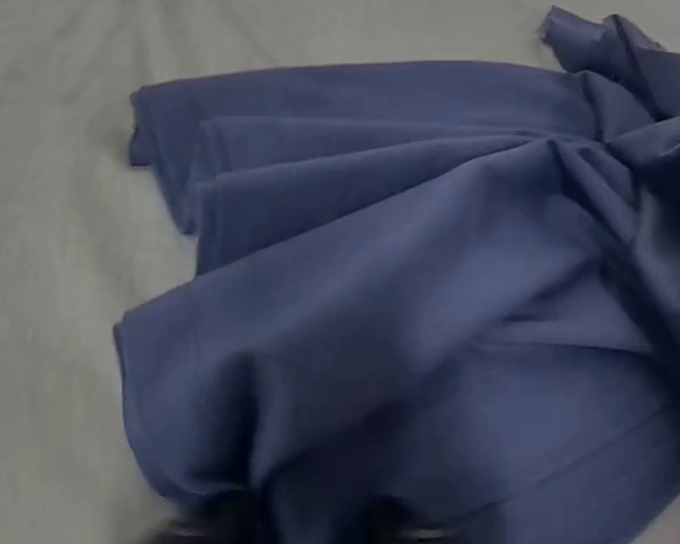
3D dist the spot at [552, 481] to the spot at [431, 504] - 4.3cm
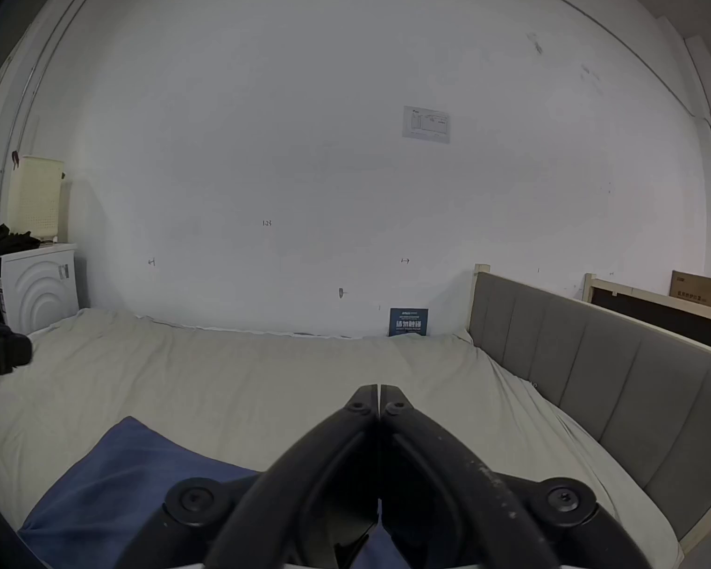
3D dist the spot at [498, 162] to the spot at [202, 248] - 146.4cm
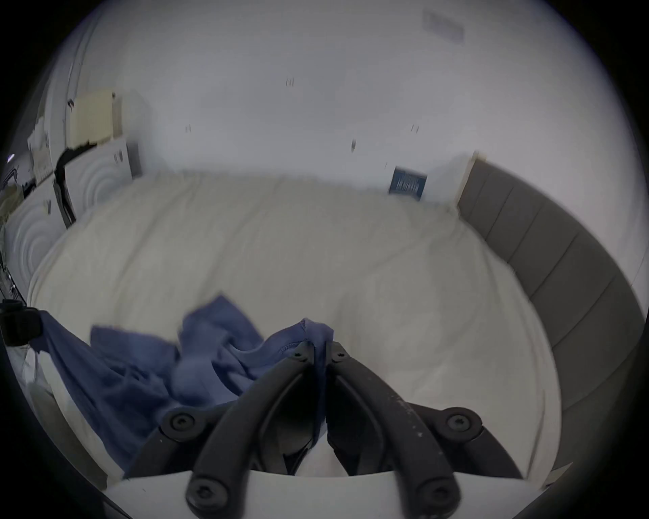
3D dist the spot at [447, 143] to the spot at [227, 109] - 113.6cm
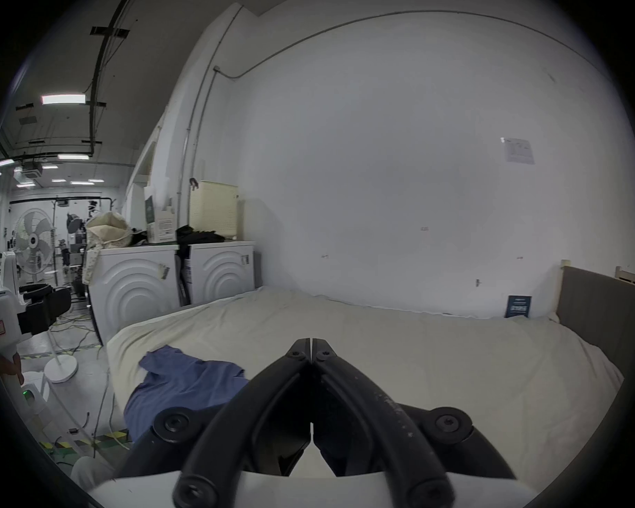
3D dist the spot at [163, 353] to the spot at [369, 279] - 112.7cm
